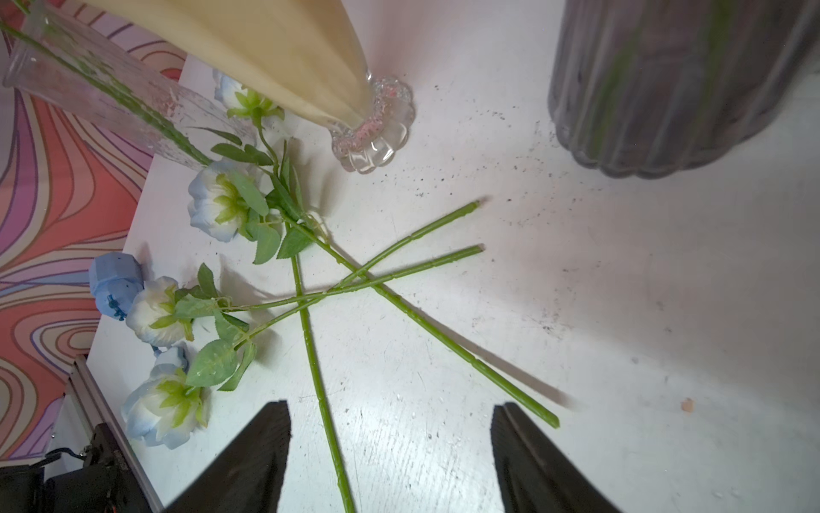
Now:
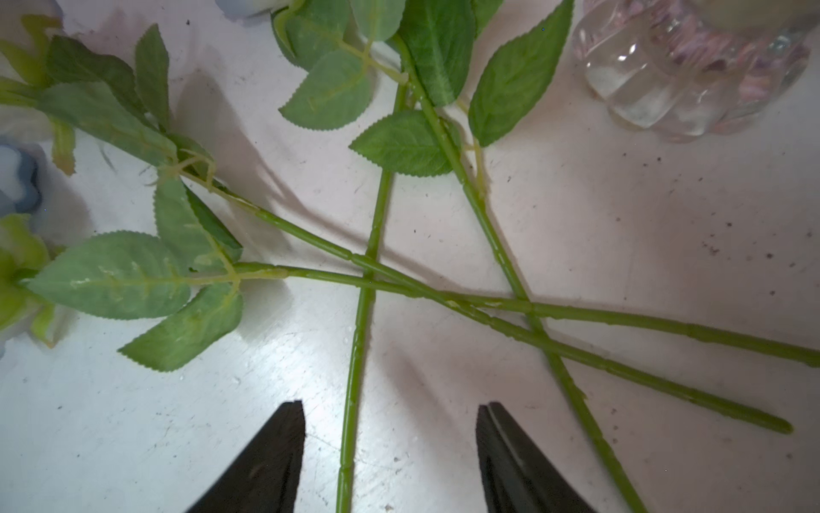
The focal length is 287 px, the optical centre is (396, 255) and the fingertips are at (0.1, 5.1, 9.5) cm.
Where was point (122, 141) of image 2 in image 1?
[202, 312]
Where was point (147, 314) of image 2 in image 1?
[227, 375]
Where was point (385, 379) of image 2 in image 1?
[324, 348]
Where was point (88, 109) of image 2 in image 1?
[187, 306]
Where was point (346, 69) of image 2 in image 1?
[266, 230]
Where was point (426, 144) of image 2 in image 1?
[300, 237]
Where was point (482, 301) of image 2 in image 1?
[341, 283]
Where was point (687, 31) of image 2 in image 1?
[355, 131]
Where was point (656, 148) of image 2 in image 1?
[382, 171]
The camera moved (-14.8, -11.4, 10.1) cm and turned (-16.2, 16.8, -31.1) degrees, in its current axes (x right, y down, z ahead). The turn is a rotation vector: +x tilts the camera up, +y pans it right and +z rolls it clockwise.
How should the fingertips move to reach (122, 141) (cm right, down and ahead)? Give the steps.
Same point in image 1: (202, 312)
Lens distortion: small, but non-square pixels can throw off triangulation
Depth by eye ≈ 13.2 cm
Right of the camera ≈ -12.6 cm
Down from the camera ≈ -4.9 cm
From the fingertips = (right, down, depth) - fingertips = (-12.6, -4.9, 13.2) - (0.1, 5.1, 9.5) = (-12.7, -10.0, 3.7) cm
Between the fingers? no
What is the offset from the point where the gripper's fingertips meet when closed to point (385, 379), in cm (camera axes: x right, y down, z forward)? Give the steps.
Same point in image 1: (324, 348)
Lens distortion: small
With the camera's turn undone = (324, 348) rotated by (16.2, -16.8, 31.1) degrees = (210, 194)
Parallax in y = 194 - 379 = -185 px
Pixels from centre = 194 - 255 = -61 px
Depth = (focal length * move down - pixels from centre * move ahead) / parallax = (287 * (-11.4) - (-61) * 10.1) / (-185) = (-3271.8 - (-616.1)) / (-185) = -2655.7 / (-185) = 14.4 cm
Right of the camera ≈ -0.5 cm
Down from the camera ≈ 5.8 cm
From the fingertips = (right, down, depth) - fingertips = (-0.5, 5.8, 14.4) - (0.1, 5.1, 9.5) = (-0.6, 0.7, 4.9) cm
Between the fingers? no
